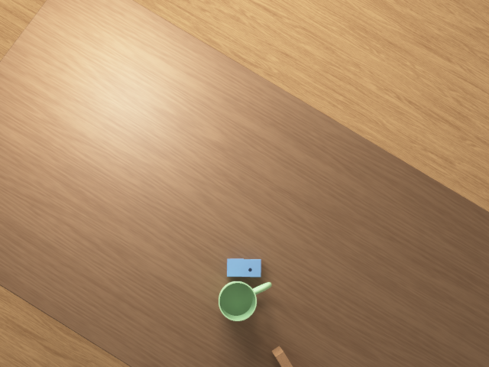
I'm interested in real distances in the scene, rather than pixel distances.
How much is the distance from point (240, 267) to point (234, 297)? about 61 mm
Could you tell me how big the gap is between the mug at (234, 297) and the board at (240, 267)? about 9 mm
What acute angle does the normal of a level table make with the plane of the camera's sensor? about 80°
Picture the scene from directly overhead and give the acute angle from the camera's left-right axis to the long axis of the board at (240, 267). about 1°
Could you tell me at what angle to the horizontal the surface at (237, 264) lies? about 0°
